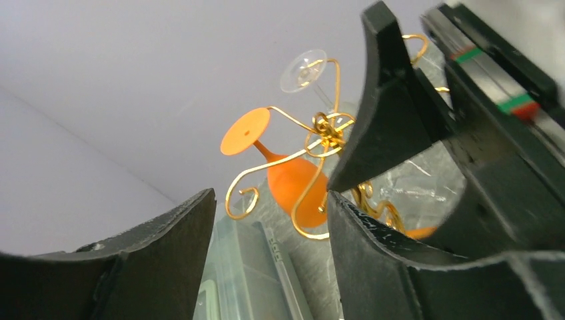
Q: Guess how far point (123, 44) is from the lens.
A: Roughly 60.6 centimeters from the viewpoint.
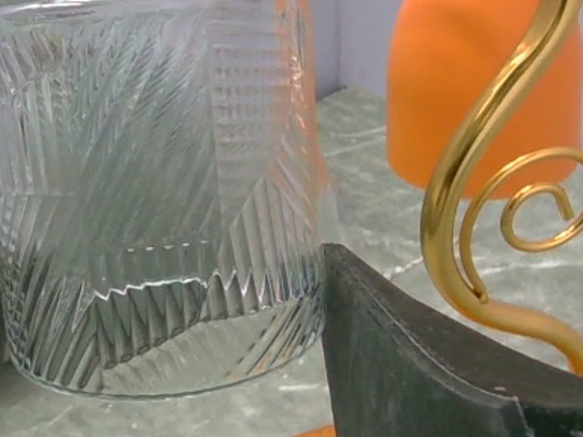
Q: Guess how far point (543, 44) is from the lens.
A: Roughly 16.8 centimeters from the viewpoint.
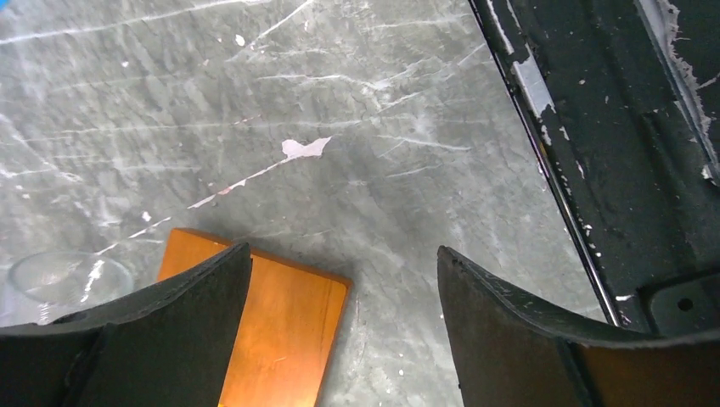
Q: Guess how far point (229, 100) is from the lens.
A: Roughly 24.2 centimeters from the viewpoint.
